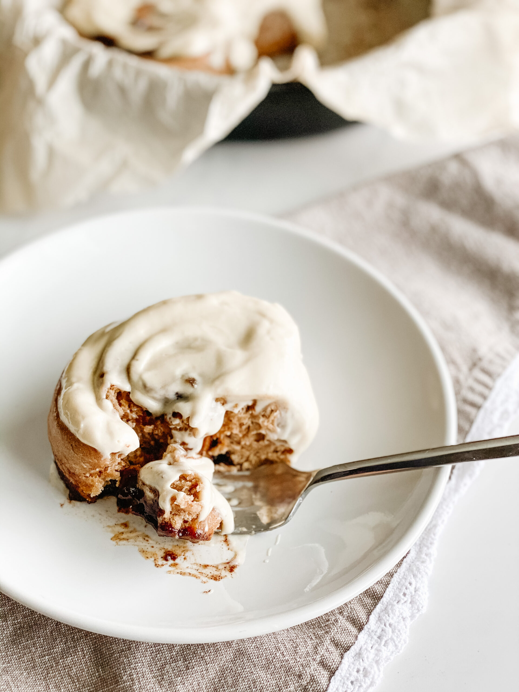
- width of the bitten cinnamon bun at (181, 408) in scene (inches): 4.1
